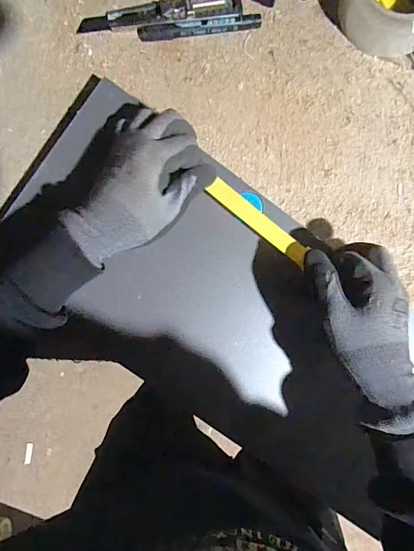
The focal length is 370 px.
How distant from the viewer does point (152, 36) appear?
413 mm

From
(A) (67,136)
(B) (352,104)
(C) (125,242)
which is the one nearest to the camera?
(C) (125,242)

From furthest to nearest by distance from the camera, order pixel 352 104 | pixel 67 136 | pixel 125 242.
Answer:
pixel 352 104 > pixel 67 136 > pixel 125 242

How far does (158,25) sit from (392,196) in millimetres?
323

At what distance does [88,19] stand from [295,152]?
271 millimetres

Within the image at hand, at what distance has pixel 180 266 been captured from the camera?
40.3 centimetres

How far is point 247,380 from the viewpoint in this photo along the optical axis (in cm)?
40.8

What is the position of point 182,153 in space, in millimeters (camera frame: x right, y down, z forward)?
(-21, -107, 328)

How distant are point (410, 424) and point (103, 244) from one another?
0.28 metres

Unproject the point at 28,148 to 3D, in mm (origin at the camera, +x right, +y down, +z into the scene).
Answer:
(-196, -139, 411)

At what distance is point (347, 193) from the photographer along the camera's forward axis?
428mm

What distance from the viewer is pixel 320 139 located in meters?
0.43

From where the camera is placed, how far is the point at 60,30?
40.9 cm

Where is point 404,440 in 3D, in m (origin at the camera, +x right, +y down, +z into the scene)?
(0.159, 0.133, 0.302)

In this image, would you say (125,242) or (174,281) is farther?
(174,281)

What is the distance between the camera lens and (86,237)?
1.007ft

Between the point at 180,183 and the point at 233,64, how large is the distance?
181mm

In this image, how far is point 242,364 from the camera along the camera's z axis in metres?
0.41

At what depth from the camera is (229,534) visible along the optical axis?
12.49 inches

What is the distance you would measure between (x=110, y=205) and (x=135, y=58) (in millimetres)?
209

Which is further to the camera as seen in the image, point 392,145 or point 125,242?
point 392,145

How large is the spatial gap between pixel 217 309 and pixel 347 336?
0.479ft
